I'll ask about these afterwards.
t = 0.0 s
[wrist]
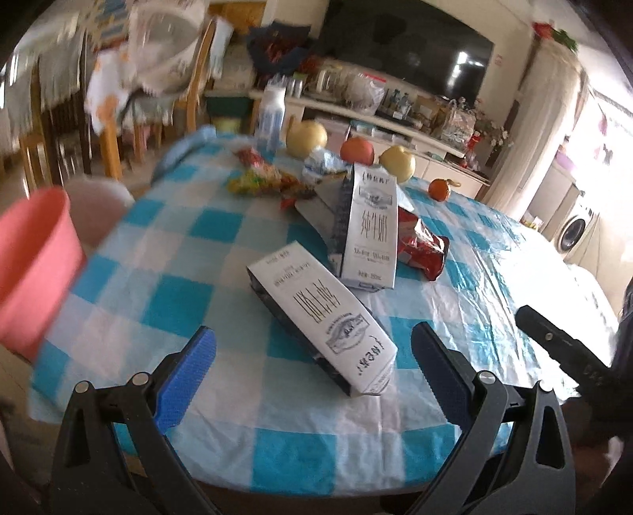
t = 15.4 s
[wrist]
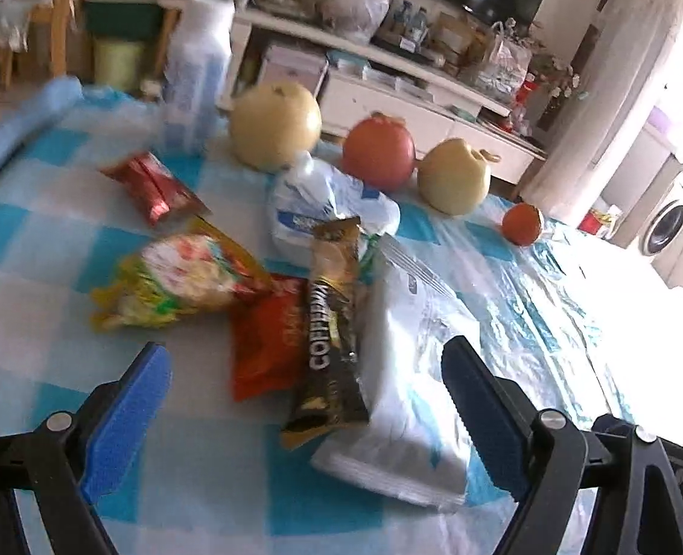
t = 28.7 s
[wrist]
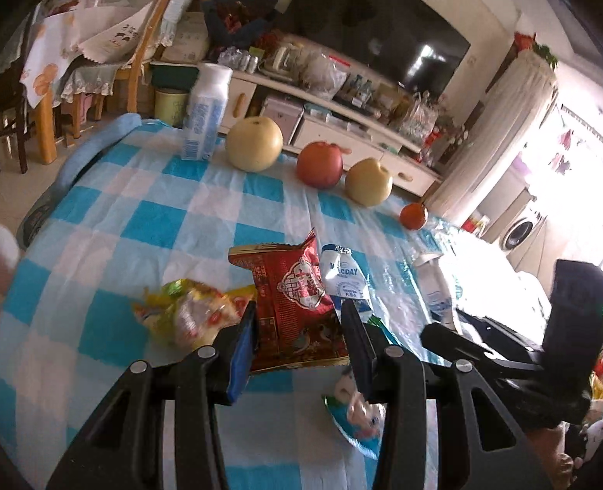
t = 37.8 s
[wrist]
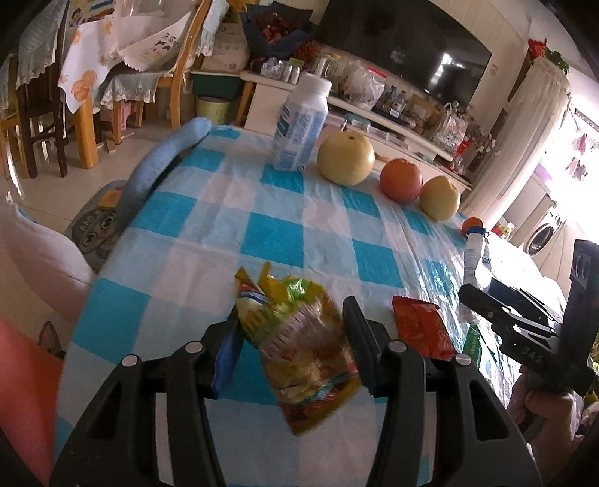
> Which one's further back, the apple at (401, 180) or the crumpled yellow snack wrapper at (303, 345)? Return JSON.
{"answer": "apple"}
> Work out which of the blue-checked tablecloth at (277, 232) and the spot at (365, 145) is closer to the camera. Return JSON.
{"answer": "blue-checked tablecloth at (277, 232)"}
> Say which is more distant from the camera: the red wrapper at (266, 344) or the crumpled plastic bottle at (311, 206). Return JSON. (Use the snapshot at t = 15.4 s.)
{"answer": "crumpled plastic bottle"}
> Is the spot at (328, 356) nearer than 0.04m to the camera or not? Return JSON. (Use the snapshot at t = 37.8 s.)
{"answer": false}
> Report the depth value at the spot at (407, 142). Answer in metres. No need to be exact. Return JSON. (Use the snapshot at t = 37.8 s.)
{"answer_m": 1.26}
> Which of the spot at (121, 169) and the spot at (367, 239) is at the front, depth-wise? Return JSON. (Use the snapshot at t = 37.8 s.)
{"answer": "spot at (367, 239)"}
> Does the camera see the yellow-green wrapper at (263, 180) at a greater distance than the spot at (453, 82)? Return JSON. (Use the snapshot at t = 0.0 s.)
{"answer": false}
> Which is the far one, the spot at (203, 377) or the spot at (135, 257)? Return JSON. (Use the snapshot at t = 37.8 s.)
{"answer": "spot at (135, 257)"}
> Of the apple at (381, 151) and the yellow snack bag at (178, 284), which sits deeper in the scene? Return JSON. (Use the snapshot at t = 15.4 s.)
{"answer": "apple"}
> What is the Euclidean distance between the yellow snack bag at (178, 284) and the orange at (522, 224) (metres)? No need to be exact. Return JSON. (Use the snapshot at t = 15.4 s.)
{"answer_m": 0.38}
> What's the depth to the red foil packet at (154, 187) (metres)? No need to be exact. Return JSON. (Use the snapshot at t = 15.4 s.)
{"answer_m": 0.21}
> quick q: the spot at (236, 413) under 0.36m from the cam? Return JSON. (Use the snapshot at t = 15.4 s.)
{"answer": true}
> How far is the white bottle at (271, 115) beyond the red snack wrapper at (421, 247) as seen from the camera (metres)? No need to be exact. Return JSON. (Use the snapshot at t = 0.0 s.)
{"answer_m": 0.12}
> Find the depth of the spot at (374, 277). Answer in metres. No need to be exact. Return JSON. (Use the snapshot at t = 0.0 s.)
{"answer_m": 0.21}
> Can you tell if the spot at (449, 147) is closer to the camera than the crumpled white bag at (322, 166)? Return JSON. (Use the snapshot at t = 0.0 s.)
{"answer": false}
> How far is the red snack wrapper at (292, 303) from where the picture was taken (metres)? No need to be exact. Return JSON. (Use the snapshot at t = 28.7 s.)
{"answer_m": 0.11}
